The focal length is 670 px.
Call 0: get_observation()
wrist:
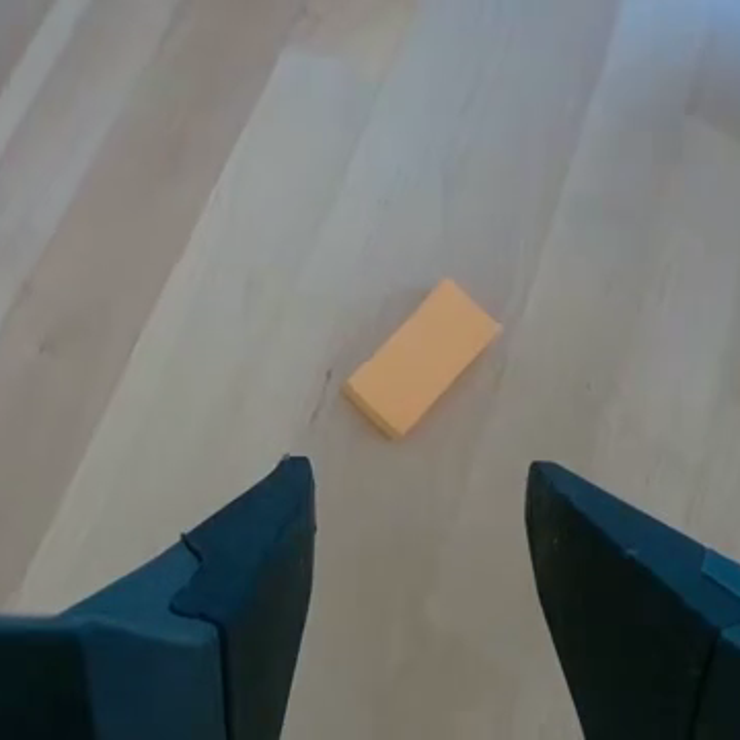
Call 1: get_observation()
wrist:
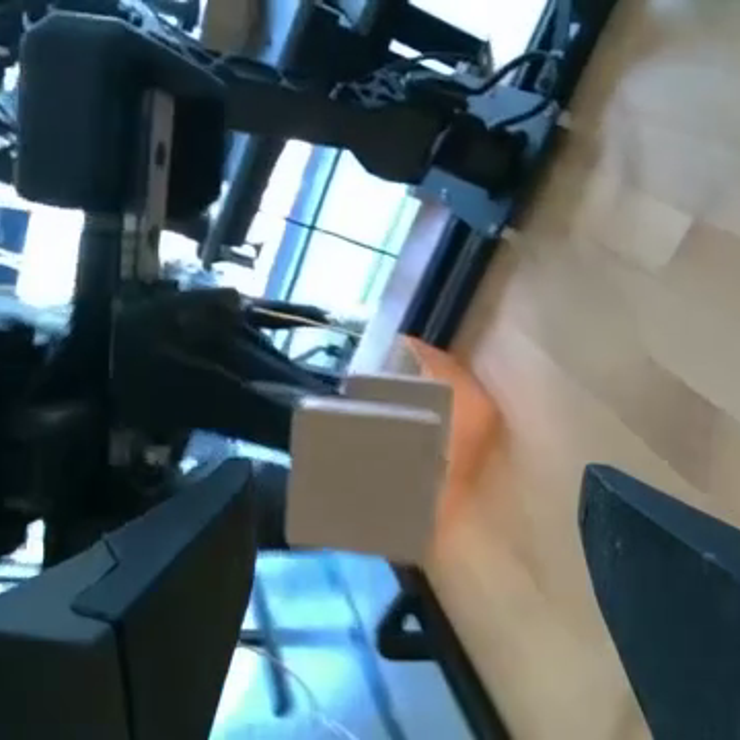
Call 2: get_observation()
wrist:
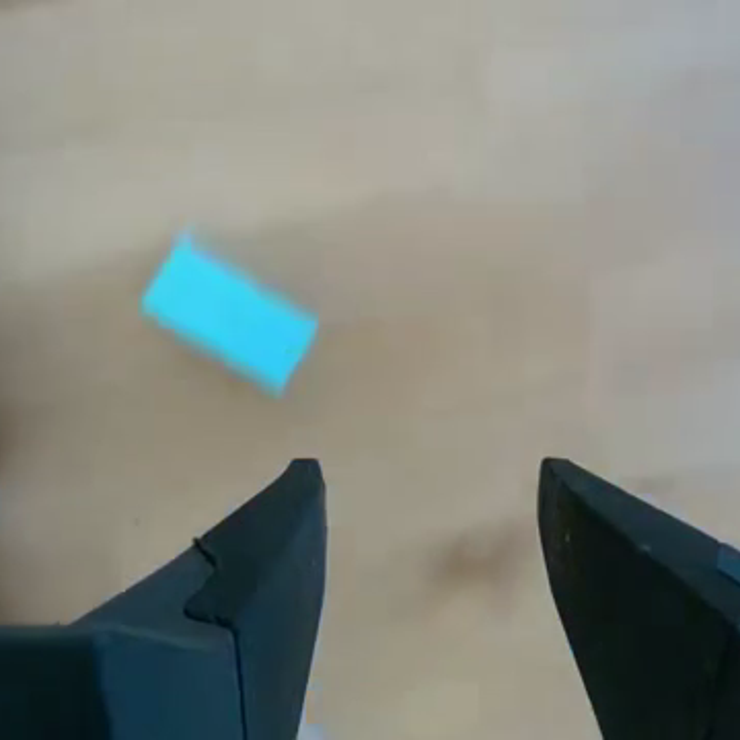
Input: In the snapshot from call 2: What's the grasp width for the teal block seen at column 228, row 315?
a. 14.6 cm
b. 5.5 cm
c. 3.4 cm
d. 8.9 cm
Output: c.
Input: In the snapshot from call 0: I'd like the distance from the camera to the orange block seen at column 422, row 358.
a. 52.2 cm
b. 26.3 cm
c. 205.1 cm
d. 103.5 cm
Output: b.
